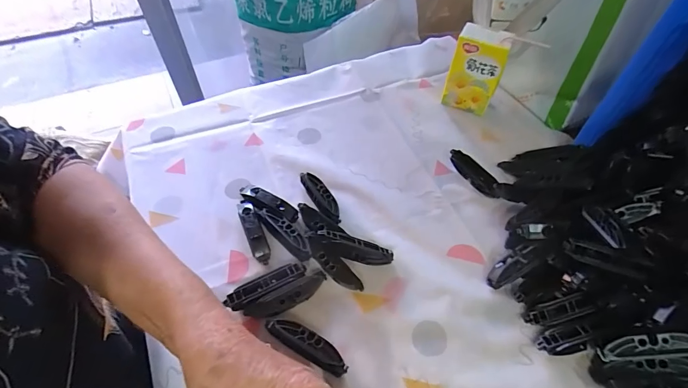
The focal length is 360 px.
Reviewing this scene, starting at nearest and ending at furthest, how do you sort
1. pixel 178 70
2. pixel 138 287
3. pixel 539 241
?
pixel 138 287 < pixel 539 241 < pixel 178 70

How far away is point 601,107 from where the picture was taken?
40.3 cm

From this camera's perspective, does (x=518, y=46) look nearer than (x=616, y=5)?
No

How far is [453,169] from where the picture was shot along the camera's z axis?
1.494ft

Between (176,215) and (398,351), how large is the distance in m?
0.282

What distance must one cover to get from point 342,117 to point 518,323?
1.089 ft

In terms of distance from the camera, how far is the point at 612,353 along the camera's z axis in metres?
0.301

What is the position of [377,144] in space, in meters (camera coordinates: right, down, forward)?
(0.045, -0.067, 0.482)

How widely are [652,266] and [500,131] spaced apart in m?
0.238

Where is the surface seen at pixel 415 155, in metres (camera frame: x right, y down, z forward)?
(0.094, -0.051, 0.468)

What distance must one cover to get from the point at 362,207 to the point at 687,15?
0.349 metres

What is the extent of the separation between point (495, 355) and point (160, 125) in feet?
1.613

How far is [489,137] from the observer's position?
1.581 feet

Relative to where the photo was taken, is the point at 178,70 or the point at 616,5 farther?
the point at 178,70

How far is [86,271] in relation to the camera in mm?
269

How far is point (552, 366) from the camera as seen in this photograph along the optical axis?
1.048 feet

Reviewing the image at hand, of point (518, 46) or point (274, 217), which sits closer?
point (274, 217)

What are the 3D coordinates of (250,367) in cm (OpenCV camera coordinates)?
(-5.6, 10.3, 21.2)

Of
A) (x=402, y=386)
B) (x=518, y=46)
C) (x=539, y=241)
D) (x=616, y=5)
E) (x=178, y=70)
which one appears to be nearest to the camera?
(x=402, y=386)

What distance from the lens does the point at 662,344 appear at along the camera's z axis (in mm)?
292

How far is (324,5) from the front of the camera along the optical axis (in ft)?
2.991

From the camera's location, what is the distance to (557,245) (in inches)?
13.52

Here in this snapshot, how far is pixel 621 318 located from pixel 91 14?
2.249 metres
